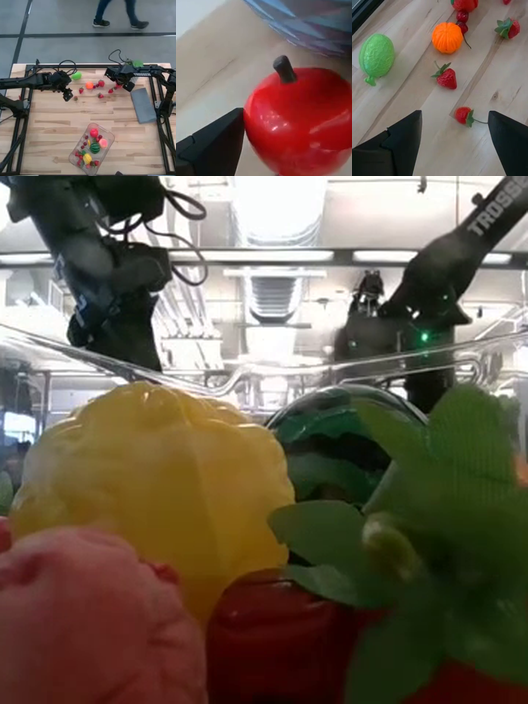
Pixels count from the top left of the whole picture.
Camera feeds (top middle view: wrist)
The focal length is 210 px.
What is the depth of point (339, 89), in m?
0.095
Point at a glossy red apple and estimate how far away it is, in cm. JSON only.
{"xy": [302, 123], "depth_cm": 8.6}
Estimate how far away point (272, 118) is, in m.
0.089
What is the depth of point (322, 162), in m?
0.089
